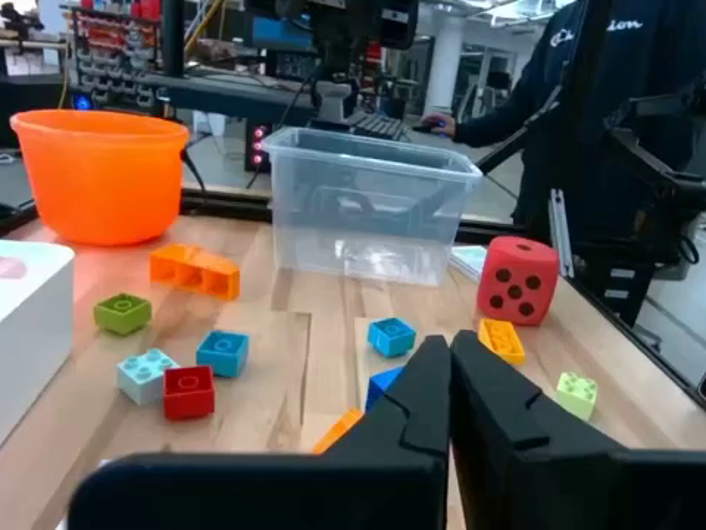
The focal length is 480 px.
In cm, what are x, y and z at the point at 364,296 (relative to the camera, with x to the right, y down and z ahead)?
(1.4, 3.6, 54.7)

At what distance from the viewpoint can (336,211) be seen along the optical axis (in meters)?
0.542

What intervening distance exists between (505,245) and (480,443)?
1.594 feet

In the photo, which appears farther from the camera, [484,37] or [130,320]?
[484,37]

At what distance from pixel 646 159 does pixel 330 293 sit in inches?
24.19

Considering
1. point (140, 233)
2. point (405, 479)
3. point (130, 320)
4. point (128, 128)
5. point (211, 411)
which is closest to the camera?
point (405, 479)

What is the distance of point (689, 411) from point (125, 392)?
0.472 metres

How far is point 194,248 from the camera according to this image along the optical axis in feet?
1.762

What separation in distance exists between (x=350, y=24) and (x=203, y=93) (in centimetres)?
79.1

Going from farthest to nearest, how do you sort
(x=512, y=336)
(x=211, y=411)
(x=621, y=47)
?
(x=621, y=47), (x=512, y=336), (x=211, y=411)

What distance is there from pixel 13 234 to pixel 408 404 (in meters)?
0.655

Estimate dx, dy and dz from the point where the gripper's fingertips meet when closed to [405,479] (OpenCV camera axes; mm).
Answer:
(-17, -4, -73)

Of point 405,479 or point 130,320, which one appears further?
point 130,320

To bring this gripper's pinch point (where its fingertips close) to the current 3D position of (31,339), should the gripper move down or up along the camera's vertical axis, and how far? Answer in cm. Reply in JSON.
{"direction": "down", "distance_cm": 2.7}

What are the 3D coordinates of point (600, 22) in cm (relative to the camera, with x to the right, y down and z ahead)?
(36.0, -35.2, 65.9)

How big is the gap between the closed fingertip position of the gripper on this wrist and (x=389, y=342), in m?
0.323

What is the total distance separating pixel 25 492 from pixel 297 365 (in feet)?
0.636

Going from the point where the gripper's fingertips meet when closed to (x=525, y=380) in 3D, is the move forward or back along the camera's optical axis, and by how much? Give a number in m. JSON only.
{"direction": "back", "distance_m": 0.030}

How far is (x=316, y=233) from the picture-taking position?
21.84 inches

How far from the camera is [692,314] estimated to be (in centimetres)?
282.6

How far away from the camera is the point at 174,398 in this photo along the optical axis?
327mm

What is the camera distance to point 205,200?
0.748 meters

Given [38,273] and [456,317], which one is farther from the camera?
[456,317]

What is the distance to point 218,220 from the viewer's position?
0.732 m

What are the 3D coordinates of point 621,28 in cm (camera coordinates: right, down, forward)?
(50.9, -44.9, 85.6)

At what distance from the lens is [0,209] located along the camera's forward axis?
0.598m

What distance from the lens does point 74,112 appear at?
2.097ft
